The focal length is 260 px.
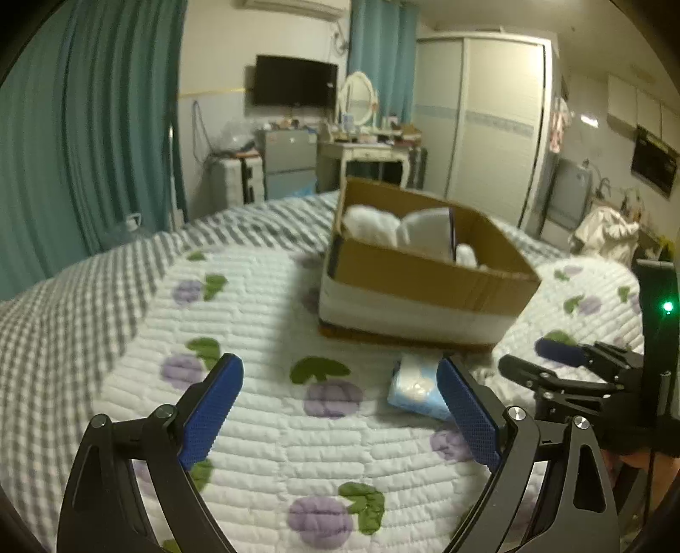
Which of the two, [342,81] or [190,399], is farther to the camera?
[342,81]

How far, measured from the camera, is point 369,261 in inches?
7.79

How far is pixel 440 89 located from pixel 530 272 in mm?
2731

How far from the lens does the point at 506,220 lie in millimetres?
1936

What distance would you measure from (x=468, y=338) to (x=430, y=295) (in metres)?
0.083

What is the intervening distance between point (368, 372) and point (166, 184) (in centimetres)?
200.4

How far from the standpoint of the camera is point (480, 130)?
1811mm

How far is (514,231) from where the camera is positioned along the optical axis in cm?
50.0

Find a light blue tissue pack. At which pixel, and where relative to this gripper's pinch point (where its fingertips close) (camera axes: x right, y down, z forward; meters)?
[415, 389], offset (0.063, 0.049, 0.064)

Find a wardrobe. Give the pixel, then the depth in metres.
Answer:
(489, 119), 1.680 metres

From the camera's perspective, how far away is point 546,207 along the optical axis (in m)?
2.290

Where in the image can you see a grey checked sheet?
(64, 306)

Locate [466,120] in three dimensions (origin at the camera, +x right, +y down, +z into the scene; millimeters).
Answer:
(1207, -1557, 1878)

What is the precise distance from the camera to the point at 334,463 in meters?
0.163

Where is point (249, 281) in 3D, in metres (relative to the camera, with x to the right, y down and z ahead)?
(-0.103, -0.006, 0.297)

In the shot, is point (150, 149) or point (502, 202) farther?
point (502, 202)

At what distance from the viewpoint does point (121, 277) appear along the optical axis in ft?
0.884

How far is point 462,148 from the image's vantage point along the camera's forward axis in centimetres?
203.4

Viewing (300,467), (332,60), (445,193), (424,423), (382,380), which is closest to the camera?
(300,467)

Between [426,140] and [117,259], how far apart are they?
2.826 metres

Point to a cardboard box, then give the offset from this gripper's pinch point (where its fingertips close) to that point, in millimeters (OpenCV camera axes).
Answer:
[425,277], offset (71, -42, 71)
